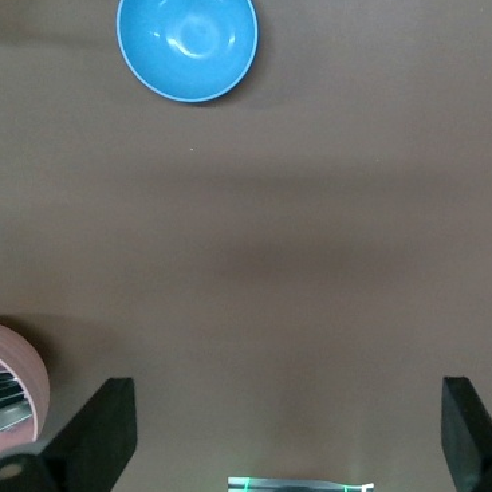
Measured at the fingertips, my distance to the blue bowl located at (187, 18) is 450 mm.
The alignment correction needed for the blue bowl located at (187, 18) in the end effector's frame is 128 mm to the left and 206 mm up.
